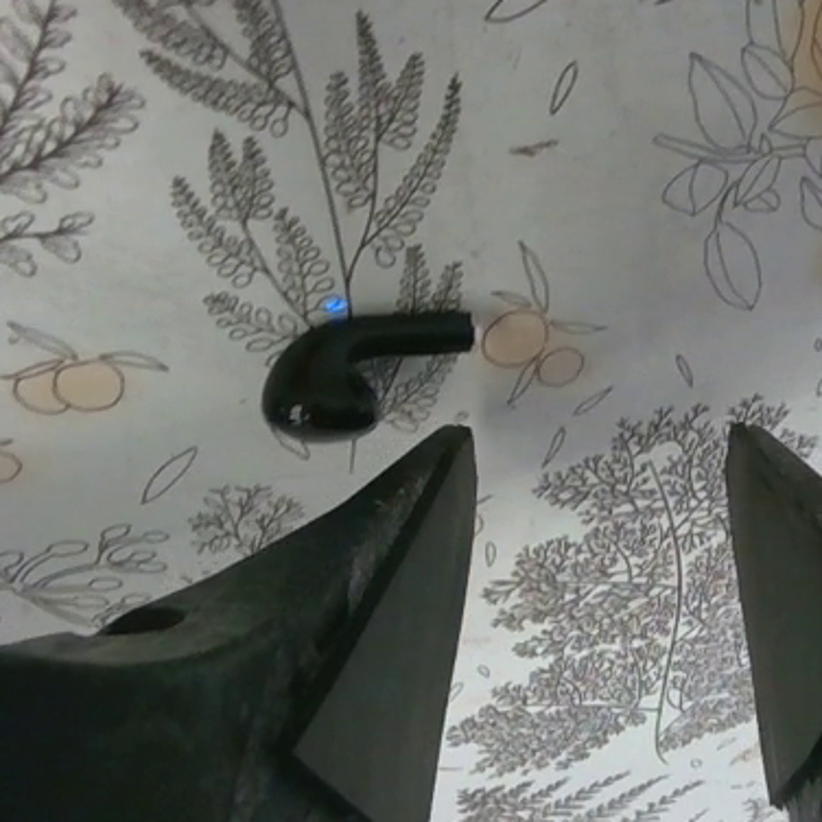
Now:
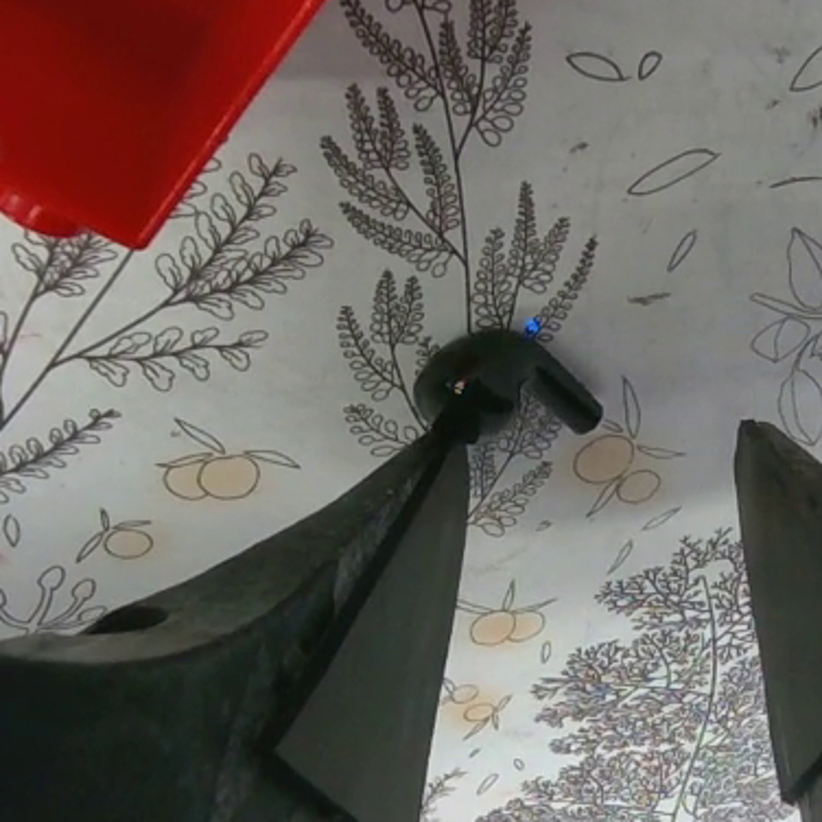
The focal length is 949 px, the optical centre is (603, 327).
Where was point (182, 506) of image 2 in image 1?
[43, 421]
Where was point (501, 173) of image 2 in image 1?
[329, 3]
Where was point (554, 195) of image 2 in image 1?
[398, 27]
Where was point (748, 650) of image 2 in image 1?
[712, 537]
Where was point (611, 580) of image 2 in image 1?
[547, 472]
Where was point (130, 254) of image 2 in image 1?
out of view
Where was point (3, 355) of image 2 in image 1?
out of view
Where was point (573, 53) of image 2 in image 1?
out of view
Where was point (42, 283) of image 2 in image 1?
out of view
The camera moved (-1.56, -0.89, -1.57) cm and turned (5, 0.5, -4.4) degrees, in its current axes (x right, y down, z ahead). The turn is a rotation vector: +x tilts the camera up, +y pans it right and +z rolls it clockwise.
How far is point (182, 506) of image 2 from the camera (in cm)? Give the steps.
Match in image 1: (43, 421)
Lens distortion: small
Without the rotation = (43, 421) rotated by (-5, -0.5, 4.4) degrees = (17, 462)
Disparity in x = 17 − 182 = -165 px
Pixels from centre = 17 − 603 = -586 px
Depth = (focal length × move right − pixels from centre × move ahead) ÷ disparity = (949 × (-1.56) − (-586) × (-1.57)) ÷ (-165) = (-1480.44 − 920.02) ÷ (-165) = -2400.46 ÷ (-165) = 14.5 cm
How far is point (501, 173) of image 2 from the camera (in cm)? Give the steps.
Match in image 1: (329, 3)
Lens distortion: small
Without the rotation = (329, 3) rotated by (-5, -0.5, 4.4) degrees = (349, 73)
Disparity in x = 349 − 501 = -152 px
Pixels from centre = 349 − 603 = -254 px
Depth = (focal length × move right − pixels from centre × move ahead) ÷ disparity = (949 × (-1.56) − (-254) × (-1.57)) ÷ (-152) = (-1480.44 − 398.78) ÷ (-152) = -1879.22 ÷ (-152) = 12.4 cm
